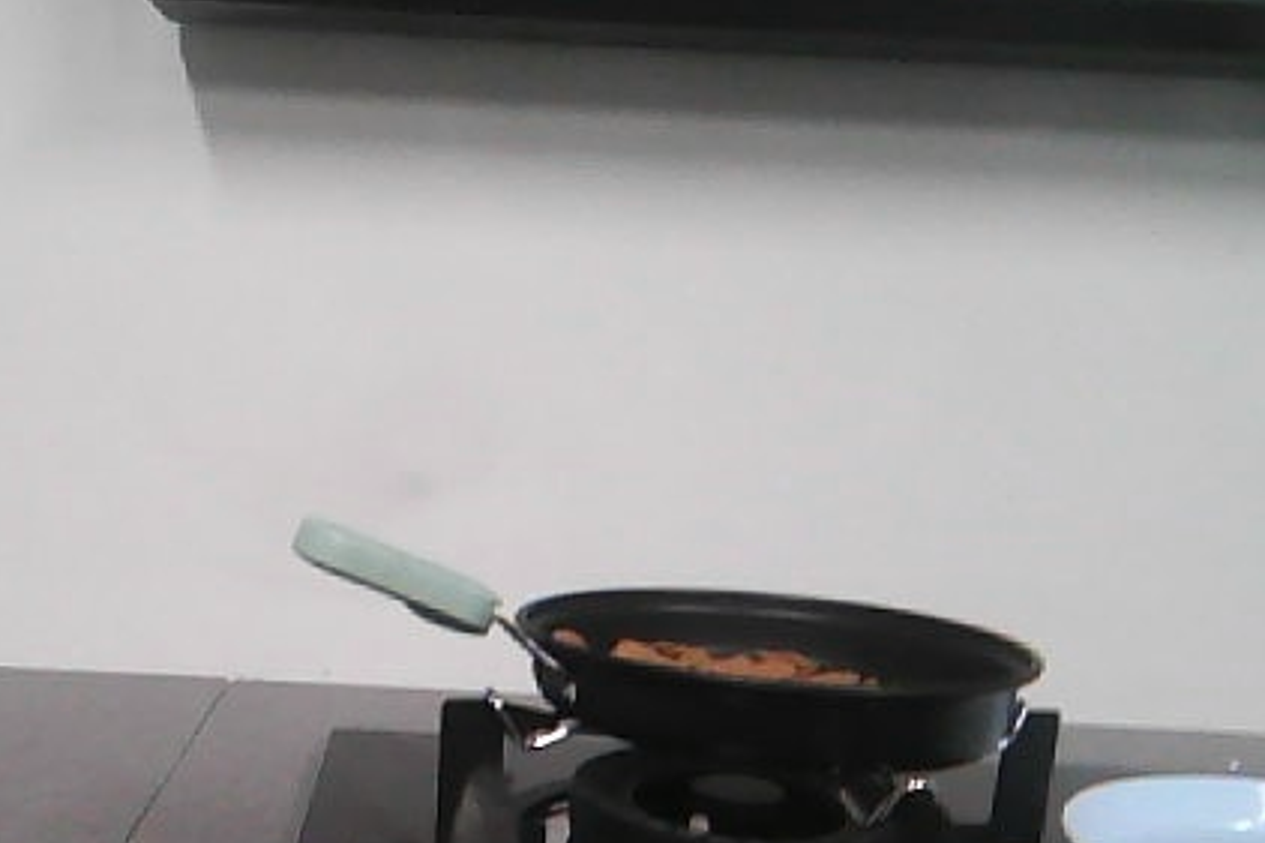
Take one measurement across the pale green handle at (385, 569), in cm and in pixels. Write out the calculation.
Actual size ≈ 6.6 cm
Opposite edges: (298, 528), (499, 623)
Size in the image = √((499 - 298)² + (623 - 528)²) = 222 px
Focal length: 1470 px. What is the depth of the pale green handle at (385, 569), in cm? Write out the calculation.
Distance = focal length · actual size / size in the image = 1470 · 6.6 / 222 = 43.7 cm
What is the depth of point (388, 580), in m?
0.422
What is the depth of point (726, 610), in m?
0.558
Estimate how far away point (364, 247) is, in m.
0.716
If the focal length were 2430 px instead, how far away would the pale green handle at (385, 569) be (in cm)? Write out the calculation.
Distance = focal length · actual size / size in the image = 2430 · 6.6 / 222 = 72.2 cm
